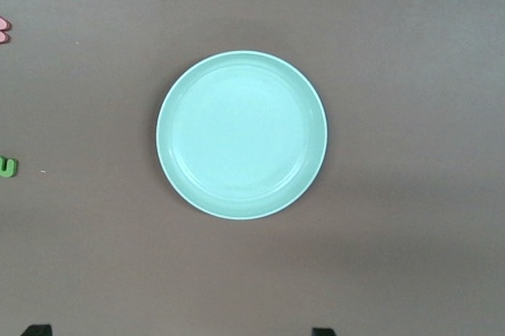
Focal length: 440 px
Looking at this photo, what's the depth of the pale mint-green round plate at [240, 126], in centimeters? 52.6 cm.
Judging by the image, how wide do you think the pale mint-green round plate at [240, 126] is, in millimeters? 197 mm.
